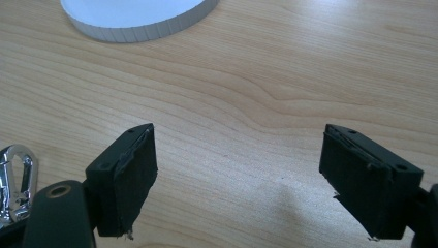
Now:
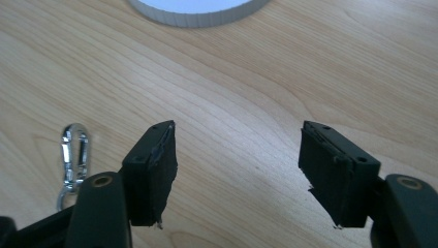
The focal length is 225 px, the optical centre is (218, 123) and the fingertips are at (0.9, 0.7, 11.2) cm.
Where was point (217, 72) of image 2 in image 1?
[172, 75]
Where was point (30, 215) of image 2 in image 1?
out of view
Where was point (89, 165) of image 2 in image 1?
[35, 191]
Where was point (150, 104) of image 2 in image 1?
[105, 116]
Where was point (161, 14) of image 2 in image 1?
[110, 34]
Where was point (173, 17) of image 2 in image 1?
[121, 34]
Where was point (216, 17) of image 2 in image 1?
[163, 27]
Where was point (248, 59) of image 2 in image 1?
[200, 58]
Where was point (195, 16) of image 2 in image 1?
[143, 28]
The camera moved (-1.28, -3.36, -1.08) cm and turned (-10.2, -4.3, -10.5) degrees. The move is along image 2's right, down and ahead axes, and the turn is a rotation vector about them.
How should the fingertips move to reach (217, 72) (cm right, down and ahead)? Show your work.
Same point in image 1: (172, 75)
Lens distortion: small
Without the rotation = (172, 75) rotated by (10.2, 4.3, 10.5) degrees = (201, 25)
Shift in y = 25 − 72 = -47 px
Pixels from centre = 25 − 123 = -98 px
Depth = (focal length × move down − pixels from centre × move ahead) ÷ shift = (225 × (-3.36) − (-98) × (-1.08)) ÷ (-47) = (-756 − 105.84) ÷ (-47) = -861.84 ÷ (-47) = 18.3 cm
Right of the camera = (x − centre x) × depth ÷ focal length = (217 − 218) × 18.3 ÷ 225 = -0.1 cm
Down from the camera = (y − centre y) × depth ÷ focal length = (72 − 123) × 18.3 ÷ 225 = -4.1 cm
Offset = (right, down, depth) − fingertips = (-0.1, -4.1, 18.3) − (0.9, 0.7, 11.2) = (-1.0, -4.8, 7.1) cm
Between the fingers? no
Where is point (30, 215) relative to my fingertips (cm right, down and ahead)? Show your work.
Same point in image 1: out of view, so can't triangulate
Depth ≈ 15.0 cm
Right of the camera ≈ -12.7 cm
Down from the camera ≈ 6.2 cm
Offset = (right, down, depth) − fingertips = (-12.7, 6.2, 15.0) − (0.9, 0.7, 11.2) = (-13.6, 5.5, 3.8) cm
Between the fingers? no
